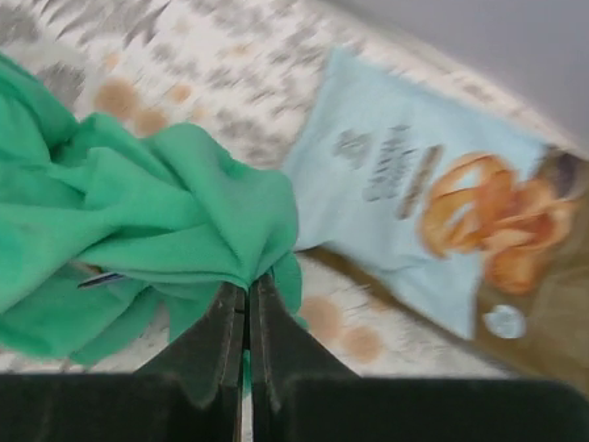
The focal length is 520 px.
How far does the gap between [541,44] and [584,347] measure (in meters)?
0.23

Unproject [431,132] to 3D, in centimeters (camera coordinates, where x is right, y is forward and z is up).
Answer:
(10.6, 41.2, 6.9)

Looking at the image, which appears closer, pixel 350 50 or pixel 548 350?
pixel 548 350

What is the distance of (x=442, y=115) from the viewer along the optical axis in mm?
414

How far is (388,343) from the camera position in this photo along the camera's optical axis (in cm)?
41.9

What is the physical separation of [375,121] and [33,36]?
0.33 meters

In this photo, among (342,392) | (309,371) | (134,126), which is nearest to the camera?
(342,392)

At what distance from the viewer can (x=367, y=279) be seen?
1.352ft

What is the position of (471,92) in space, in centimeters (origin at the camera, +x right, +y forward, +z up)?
(15.9, 47.9, 11.6)

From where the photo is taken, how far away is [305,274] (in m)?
0.43

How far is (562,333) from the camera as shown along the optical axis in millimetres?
394

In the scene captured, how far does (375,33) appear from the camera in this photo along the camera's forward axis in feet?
1.59

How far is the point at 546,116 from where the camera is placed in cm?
47.0

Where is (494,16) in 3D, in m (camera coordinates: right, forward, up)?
(0.155, 0.409, 0.158)

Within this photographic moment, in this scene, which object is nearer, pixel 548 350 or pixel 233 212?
pixel 233 212

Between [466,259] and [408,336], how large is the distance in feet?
0.25

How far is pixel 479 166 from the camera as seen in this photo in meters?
0.41

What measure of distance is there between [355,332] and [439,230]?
104 millimetres

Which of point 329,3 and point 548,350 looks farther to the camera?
point 329,3

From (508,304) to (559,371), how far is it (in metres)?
0.06

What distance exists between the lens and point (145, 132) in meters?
0.45

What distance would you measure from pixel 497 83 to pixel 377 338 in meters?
0.25

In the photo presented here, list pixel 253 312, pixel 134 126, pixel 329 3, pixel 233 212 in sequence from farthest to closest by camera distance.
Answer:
pixel 329 3 → pixel 134 126 → pixel 233 212 → pixel 253 312
